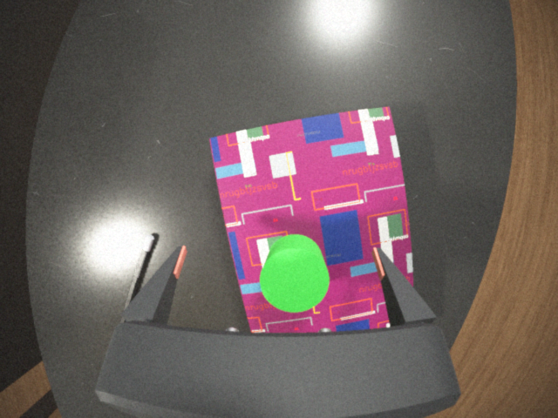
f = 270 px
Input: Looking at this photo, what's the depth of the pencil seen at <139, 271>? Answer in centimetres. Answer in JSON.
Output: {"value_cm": 21.6}
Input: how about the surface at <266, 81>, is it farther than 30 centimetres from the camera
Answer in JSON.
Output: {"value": false}
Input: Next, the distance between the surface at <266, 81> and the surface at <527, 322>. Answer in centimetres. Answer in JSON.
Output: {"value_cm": 175.0}
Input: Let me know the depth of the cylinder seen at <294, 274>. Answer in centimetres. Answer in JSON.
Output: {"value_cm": 14.2}
